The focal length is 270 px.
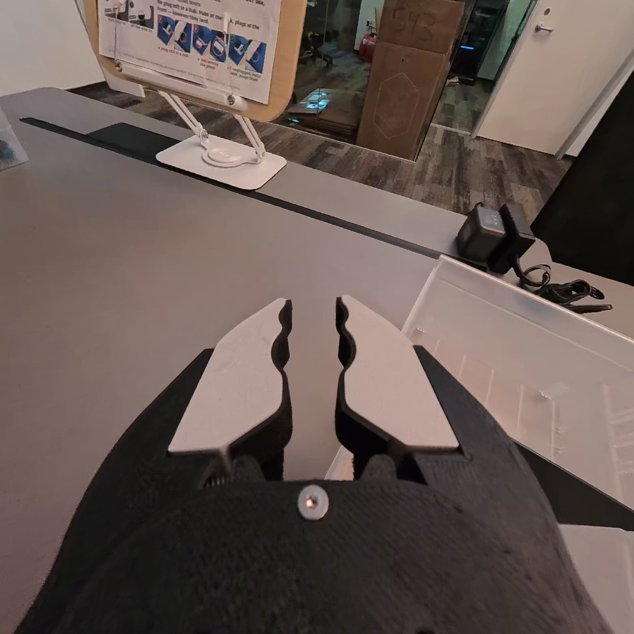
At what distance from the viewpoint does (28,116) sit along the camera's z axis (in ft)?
1.855

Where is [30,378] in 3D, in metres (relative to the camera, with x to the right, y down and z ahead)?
(-0.272, 0.059, 0.253)

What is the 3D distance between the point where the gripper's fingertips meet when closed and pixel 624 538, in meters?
0.269

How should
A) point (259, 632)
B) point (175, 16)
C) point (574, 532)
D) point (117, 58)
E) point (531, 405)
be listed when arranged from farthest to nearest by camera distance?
point (117, 58) > point (175, 16) > point (531, 405) > point (574, 532) > point (259, 632)

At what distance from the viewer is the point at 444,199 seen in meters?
2.102

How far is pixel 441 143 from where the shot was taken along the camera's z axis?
2892mm

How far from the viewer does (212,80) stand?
0.381 meters

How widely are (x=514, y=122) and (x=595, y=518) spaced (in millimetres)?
4148

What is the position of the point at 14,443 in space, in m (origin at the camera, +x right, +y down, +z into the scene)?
(-0.251, 0.105, 0.220)

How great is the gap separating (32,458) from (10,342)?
0.132m

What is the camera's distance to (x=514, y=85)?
2768mm

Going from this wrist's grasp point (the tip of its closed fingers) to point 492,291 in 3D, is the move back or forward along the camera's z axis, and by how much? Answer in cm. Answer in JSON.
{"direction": "forward", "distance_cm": 12.6}

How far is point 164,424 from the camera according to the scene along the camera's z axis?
0.069 meters

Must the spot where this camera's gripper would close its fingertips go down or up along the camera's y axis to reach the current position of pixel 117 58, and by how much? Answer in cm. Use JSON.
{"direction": "up", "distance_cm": 38.2}

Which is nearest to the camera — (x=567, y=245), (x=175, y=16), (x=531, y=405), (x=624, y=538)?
(x=624, y=538)

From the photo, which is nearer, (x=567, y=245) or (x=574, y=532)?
(x=574, y=532)

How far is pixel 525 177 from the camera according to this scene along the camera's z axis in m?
2.582

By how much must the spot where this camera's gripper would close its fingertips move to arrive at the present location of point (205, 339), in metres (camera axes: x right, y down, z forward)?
(-0.125, 0.033, 0.157)

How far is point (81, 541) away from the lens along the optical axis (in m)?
0.049

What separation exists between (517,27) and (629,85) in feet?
17.438

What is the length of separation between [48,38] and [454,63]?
5383 millimetres

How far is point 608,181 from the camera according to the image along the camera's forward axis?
0.545 meters

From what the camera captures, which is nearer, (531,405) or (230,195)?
(531,405)

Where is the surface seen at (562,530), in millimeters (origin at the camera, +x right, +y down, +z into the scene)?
(206, 180, 223)

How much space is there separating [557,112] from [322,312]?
4.154 metres

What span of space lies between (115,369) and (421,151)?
3.216 metres

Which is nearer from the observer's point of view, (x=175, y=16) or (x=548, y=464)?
(x=548, y=464)
